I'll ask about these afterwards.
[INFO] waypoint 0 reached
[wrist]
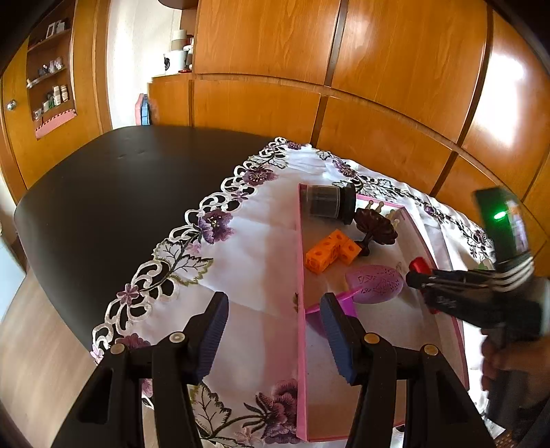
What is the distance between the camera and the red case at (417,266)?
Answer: 20 cm.
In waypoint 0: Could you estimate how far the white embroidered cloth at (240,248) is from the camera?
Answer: Roughly 24 cm.
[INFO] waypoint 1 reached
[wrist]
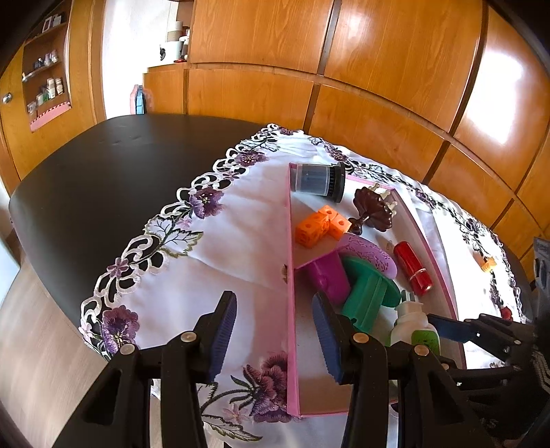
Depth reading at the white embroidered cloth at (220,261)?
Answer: Roughly 20 cm.
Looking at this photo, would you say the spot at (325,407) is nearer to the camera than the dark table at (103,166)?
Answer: yes
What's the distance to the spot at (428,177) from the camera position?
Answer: 48 cm or so.
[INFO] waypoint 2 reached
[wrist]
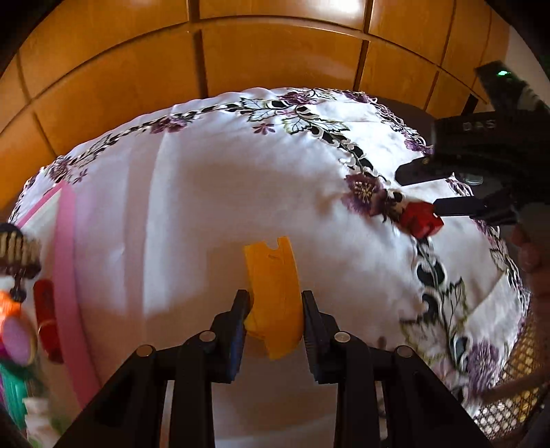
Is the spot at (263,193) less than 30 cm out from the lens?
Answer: yes
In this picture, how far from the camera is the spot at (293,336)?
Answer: Roughly 9 cm from the viewpoint.
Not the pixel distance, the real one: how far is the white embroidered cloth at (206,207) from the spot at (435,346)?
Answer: It comes to 21 cm.
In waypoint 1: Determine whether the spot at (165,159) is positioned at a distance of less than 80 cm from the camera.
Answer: yes
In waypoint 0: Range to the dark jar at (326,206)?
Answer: Estimated at 26 cm.
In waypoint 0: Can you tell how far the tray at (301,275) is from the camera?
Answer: Looks like 19 cm.
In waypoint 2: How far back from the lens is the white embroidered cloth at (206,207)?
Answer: Maybe 17 cm.
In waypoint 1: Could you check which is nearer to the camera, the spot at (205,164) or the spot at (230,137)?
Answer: the spot at (205,164)
